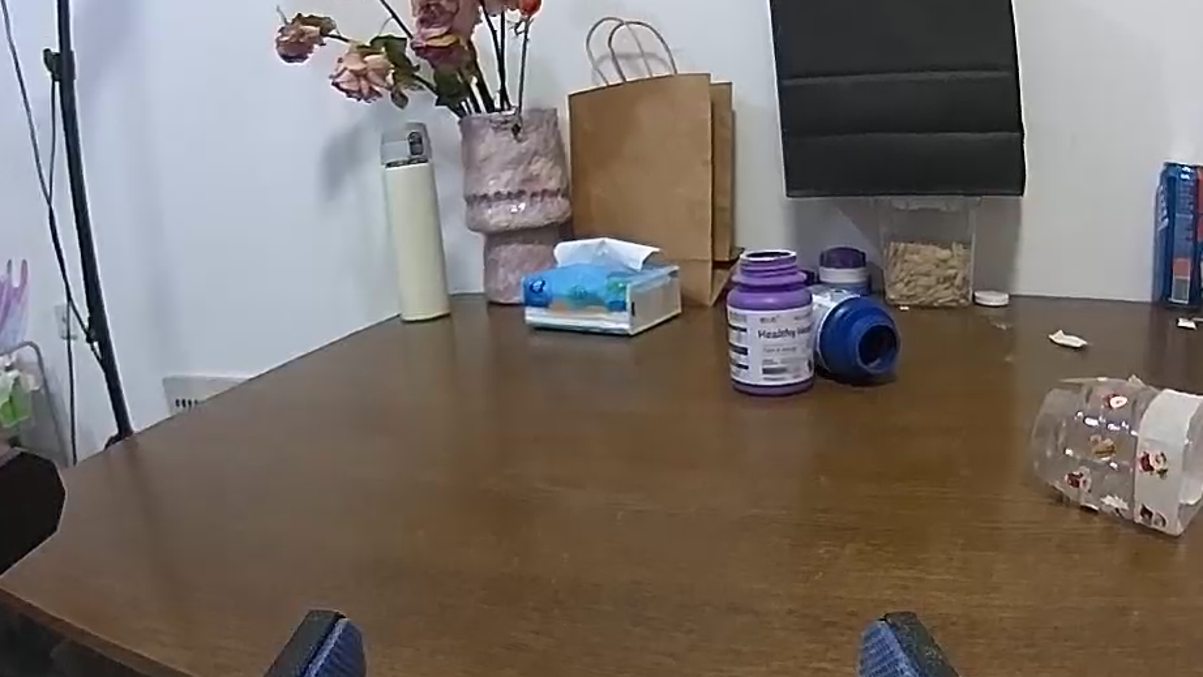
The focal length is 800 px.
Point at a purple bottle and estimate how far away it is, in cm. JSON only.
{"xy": [769, 322], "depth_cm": 55.4}
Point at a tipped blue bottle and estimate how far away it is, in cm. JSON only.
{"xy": [853, 333], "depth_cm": 55.1}
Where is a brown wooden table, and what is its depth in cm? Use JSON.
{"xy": [626, 532], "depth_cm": 39.7}
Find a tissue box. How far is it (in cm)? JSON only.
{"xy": [603, 287], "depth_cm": 76.3}
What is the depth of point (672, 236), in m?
0.878
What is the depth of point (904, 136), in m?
0.719
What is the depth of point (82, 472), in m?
0.538
